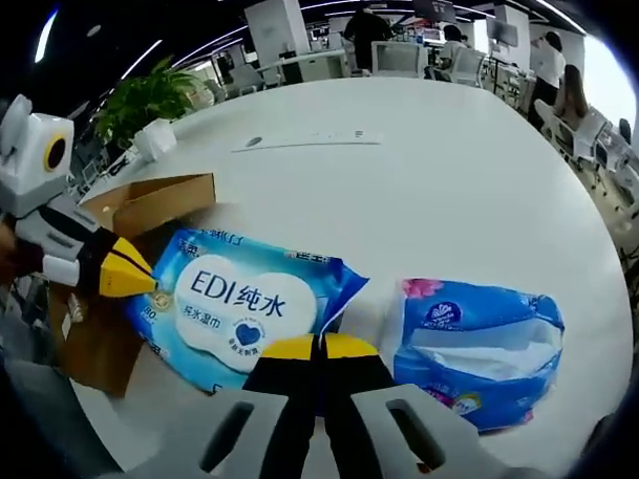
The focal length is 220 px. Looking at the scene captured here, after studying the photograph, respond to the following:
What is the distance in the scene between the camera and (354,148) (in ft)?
1.04

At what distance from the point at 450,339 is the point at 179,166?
0.59 m

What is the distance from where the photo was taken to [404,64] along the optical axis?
1.36 meters

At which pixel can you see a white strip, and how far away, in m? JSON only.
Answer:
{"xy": [307, 144], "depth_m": 0.353}

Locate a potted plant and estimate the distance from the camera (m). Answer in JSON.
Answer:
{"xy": [154, 100], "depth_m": 0.431}

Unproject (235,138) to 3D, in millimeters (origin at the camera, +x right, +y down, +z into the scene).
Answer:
(-197, -237, 455)

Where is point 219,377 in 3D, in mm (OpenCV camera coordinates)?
(-66, 93, 115)

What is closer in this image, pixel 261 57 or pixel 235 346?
pixel 235 346

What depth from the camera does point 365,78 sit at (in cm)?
66.8

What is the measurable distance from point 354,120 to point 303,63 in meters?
2.88

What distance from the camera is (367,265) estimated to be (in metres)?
0.19

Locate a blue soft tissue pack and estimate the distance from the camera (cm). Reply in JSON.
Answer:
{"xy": [475, 352], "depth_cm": 7.9}

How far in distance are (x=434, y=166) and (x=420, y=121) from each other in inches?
6.62

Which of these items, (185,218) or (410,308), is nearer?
(410,308)

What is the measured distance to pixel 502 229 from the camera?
18.0 cm

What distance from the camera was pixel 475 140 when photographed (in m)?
0.29

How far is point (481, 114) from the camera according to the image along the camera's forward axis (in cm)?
36.3

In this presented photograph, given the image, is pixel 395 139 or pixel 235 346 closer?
pixel 235 346

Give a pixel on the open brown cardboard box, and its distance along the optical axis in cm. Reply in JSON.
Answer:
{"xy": [150, 205], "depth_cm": 17.3}

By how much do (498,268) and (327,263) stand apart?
0.534 ft

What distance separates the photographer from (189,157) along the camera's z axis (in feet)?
1.52
